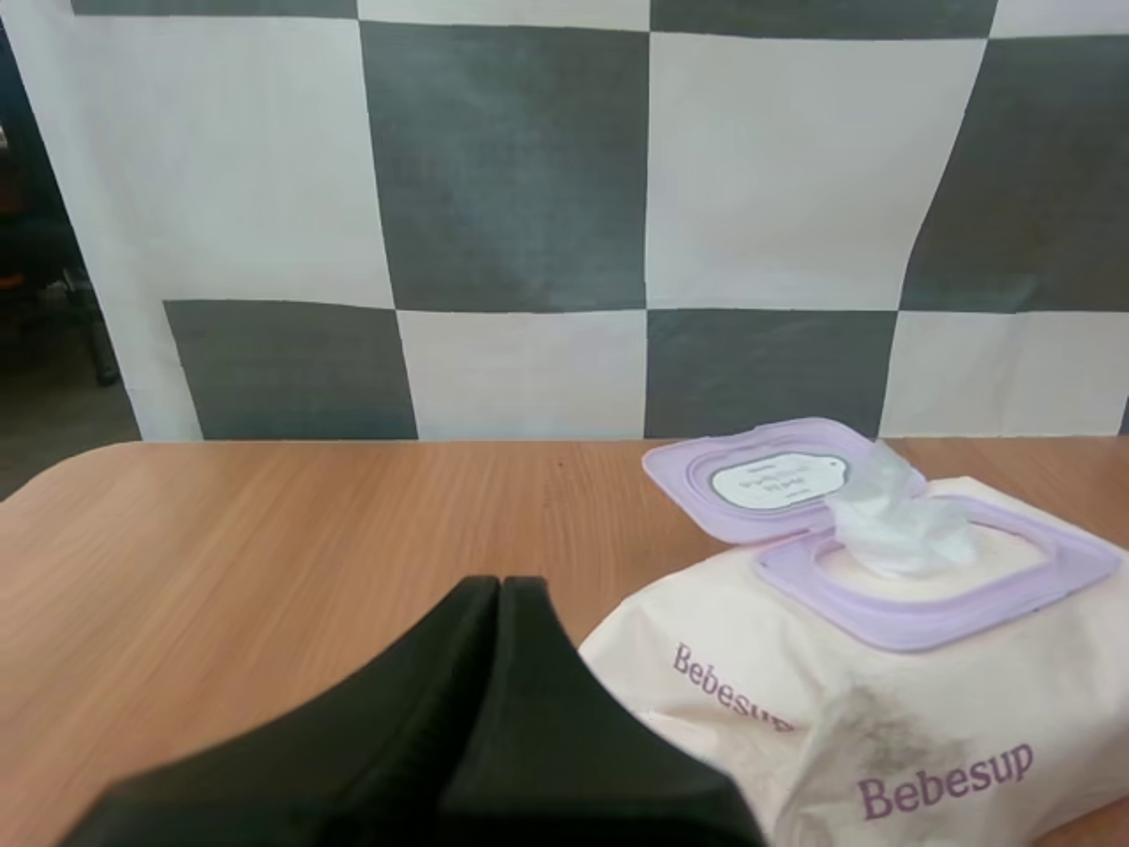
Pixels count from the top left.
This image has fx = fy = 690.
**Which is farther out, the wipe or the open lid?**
open lid

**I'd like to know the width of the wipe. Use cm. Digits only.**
4.2

